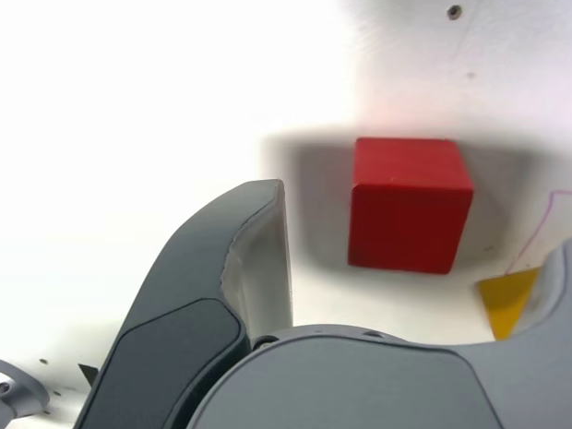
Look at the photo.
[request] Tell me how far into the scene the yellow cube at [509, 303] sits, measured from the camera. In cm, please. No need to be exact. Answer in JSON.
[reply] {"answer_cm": 19}
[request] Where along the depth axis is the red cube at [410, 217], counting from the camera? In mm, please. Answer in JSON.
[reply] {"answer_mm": 123}
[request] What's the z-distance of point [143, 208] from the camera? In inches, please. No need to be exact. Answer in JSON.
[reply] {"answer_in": 8}
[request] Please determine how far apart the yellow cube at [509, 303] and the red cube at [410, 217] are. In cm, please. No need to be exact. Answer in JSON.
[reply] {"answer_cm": 11}
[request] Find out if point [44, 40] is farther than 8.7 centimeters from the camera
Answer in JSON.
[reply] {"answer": true}
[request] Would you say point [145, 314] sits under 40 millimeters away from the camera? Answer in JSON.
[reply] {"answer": false}
